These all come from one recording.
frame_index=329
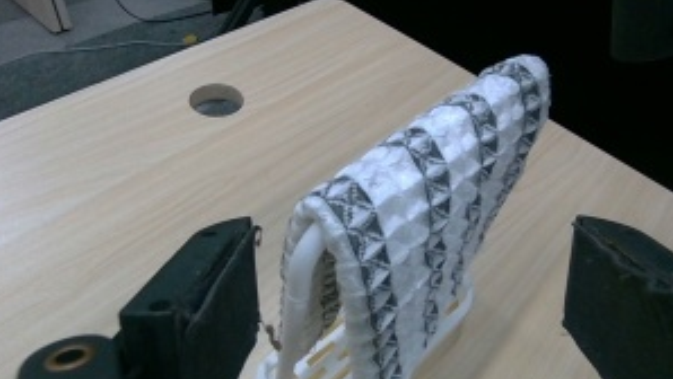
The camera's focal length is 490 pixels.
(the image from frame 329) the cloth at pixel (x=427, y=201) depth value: 6.2 inches.
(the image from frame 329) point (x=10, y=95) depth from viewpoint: 53.2 inches.
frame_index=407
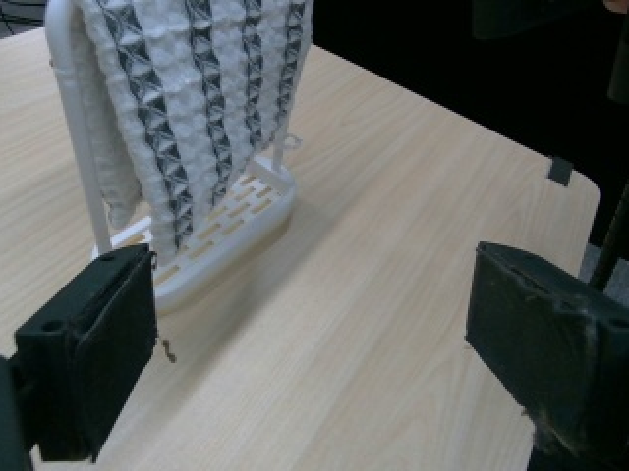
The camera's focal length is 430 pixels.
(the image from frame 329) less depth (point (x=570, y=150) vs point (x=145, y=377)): Point (x=145, y=377).
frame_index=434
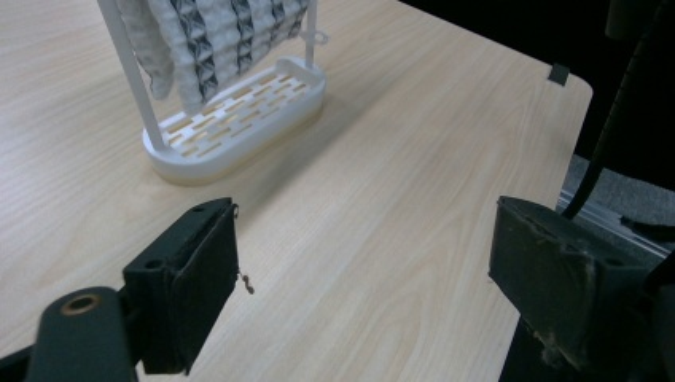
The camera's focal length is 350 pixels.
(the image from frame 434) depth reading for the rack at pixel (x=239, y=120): 11.2 inches.
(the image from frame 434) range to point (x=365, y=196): 10.5 inches.
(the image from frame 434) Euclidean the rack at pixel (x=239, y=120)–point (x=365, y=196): 4.8 inches.
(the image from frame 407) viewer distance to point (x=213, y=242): 11.7 inches.
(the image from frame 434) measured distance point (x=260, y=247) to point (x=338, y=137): 4.9 inches.
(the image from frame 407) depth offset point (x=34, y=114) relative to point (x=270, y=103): 4.8 inches.
